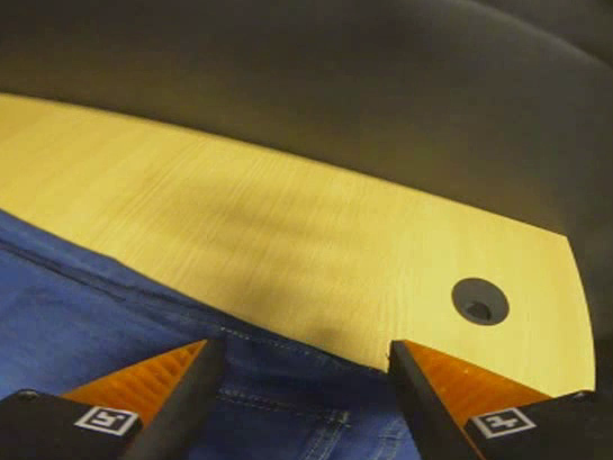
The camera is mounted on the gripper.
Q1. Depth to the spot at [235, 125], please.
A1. 30.7 centimetres

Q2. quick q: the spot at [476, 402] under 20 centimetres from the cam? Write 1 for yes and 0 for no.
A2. 1

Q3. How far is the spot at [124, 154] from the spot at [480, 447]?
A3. 35.2 centimetres

